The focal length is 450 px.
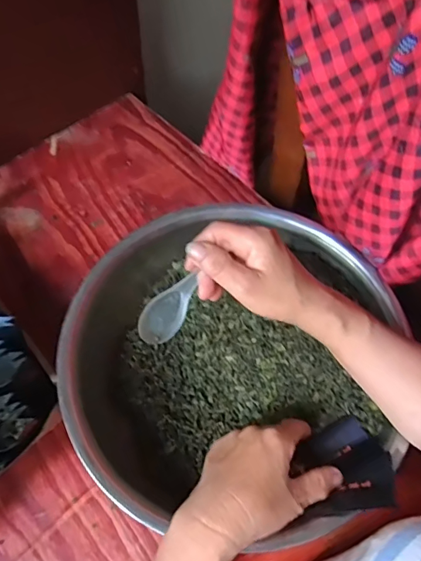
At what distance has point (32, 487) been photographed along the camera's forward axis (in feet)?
1.539

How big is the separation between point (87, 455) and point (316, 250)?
12.40 inches

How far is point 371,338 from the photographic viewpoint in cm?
37.0

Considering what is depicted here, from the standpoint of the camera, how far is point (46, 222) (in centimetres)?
62.0

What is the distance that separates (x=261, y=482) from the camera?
34.5 cm

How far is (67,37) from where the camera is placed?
71.9 cm

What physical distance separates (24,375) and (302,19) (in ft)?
1.251

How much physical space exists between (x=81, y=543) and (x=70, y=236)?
0.361m

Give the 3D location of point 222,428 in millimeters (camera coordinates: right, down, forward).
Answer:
(13, 154, 475)

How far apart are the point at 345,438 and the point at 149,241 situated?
11.25 inches

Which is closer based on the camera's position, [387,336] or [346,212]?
[387,336]

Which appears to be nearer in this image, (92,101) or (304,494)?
(304,494)

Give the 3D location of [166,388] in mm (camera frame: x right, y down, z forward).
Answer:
(-49, 121, 509)

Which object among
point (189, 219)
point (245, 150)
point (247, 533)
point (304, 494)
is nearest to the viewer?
point (247, 533)

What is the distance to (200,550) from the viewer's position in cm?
31.9

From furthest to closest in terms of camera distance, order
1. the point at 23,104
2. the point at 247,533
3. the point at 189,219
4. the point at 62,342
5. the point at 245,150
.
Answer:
the point at 23,104 > the point at 245,150 > the point at 189,219 > the point at 62,342 > the point at 247,533

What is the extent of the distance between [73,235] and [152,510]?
369 millimetres

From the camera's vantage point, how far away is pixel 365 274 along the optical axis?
19.18 inches

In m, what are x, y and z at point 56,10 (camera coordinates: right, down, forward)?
(-0.239, -0.420, 0.704)

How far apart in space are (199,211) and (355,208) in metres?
0.169

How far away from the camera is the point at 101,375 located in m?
0.472

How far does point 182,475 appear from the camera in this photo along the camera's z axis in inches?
17.61

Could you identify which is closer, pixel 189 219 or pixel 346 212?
pixel 346 212
